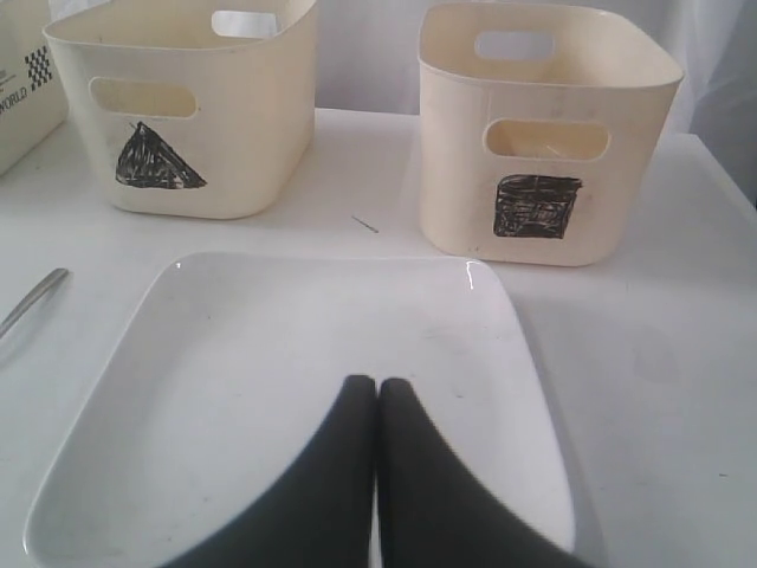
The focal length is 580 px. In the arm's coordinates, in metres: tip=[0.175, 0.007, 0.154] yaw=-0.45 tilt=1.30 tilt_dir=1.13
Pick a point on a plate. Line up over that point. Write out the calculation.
Plate: pixel (296, 342)
Going straight down, the gripper lands: below the image
Gap right in the image ≈ -0.056 m
Gap up in the image ≈ 0.206 m
Image right, in the arm's axes = (cos(yaw), sin(yaw)) = (cos(-0.45), sin(-0.45)) = (0.900, -0.435)
Image up, in the arm's axes = (-sin(yaw), cos(yaw)) = (0.435, 0.900)
Move = gap right × image right + gap up × image up = -0.056 × (0.900, -0.435) + 0.206 × (0.435, 0.900) = (0.039, 0.210) m
Target = tip + move = (0.175, 0.007) + (0.039, 0.210) = (0.214, 0.217) m
Length of the move = √(0.039² + 0.210²) = 0.214 m
Lined up before moving (within 0.02 m)? 0.214 ≥ 0.02, so no
